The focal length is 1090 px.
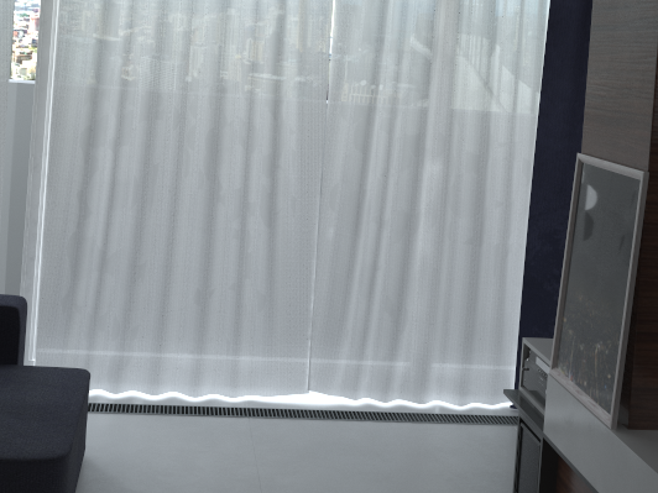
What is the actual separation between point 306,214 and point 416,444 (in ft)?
3.28

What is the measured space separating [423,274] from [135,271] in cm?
120

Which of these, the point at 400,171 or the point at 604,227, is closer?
the point at 604,227

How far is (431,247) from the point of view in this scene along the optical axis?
468 cm

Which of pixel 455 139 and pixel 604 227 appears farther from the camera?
pixel 455 139

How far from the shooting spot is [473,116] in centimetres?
460

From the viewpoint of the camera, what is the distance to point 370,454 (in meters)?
4.20

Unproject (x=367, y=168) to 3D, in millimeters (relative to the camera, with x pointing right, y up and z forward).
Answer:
(162, 322, 4541)

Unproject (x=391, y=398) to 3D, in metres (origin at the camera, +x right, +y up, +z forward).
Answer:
(0.26, -0.63, 4.76)

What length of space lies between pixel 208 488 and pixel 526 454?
1.05 meters

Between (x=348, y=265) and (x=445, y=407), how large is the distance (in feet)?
2.46

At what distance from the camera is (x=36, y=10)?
4.43 metres

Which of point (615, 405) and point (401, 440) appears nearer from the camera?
point (615, 405)

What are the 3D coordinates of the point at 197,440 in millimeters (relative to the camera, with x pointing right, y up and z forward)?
(-486, -703, 4195)

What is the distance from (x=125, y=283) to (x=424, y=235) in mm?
1260

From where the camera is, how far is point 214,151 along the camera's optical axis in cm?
444

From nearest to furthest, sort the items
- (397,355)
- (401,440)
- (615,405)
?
(615,405) → (401,440) → (397,355)

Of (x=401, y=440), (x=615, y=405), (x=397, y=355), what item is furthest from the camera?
(x=397, y=355)

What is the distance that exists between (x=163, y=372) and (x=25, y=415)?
120 cm

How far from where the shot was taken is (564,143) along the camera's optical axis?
4.65 metres

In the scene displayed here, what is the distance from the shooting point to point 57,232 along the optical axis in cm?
447

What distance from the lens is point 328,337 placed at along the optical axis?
4692 millimetres

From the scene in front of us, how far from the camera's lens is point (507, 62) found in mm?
4592
